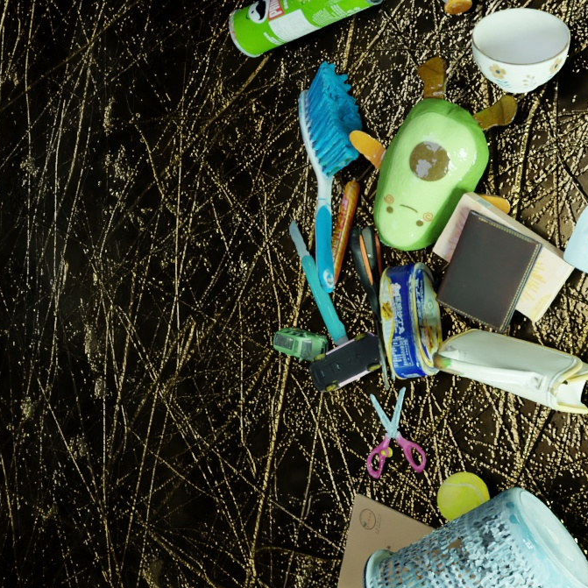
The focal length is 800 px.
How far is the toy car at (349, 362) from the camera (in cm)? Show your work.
Edge pixels: (311, 378), (379, 345)
True span: about 10.5 cm
Span in pixels = sqrt((379 - 311)^2 + (378 - 345)^2) = 76 px
Depth = focal length * true span / span in pixels = 800 * 10.5 / 76 = 110.5 cm
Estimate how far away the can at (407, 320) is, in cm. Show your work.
Edge pixels: (407, 264), (417, 377)
True span: about 14.7 cm
Span in pixels = sqrt((417 - 407)^2 + (377 - 264)^2) = 113 px
Depth = focal length * true span / span in pixels = 800 * 14.7 / 113 = 104.1 cm
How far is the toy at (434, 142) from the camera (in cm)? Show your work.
Edge pixels: (507, 94), (390, 246)
True span: about 24.1 cm
Span in pixels = sqrt((507 - 390)^2 + (246 - 94)^2) = 192 px
Depth = focal length * true span / span in pixels = 800 * 24.1 / 192 = 100.4 cm
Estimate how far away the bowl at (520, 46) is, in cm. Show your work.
Edge pixels: (471, 47), (568, 47)
True span: about 11.4 cm
Span in pixels = 568 - 471 = 97 px
Depth = focal length * true span / span in pixels = 800 * 11.4 / 97 = 94.0 cm
